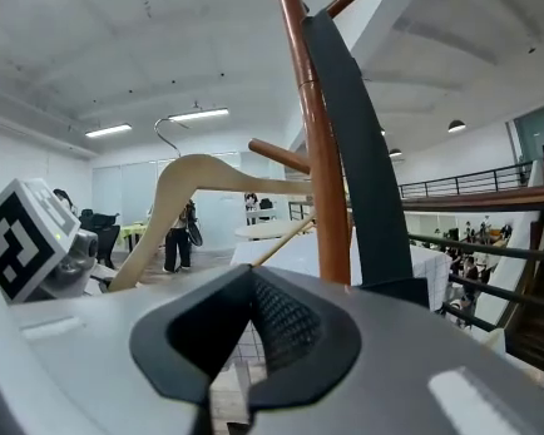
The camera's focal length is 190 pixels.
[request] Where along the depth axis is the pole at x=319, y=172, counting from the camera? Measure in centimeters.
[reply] 17.0 cm.
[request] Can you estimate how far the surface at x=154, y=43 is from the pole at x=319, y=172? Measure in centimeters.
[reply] 341.2 cm.
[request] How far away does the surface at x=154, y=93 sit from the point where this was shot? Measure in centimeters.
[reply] 291.0 cm.
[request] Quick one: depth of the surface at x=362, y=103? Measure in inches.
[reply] 5.1 in.
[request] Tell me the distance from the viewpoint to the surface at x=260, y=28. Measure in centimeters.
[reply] 182.9 cm.
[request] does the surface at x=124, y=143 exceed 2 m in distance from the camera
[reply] Yes.
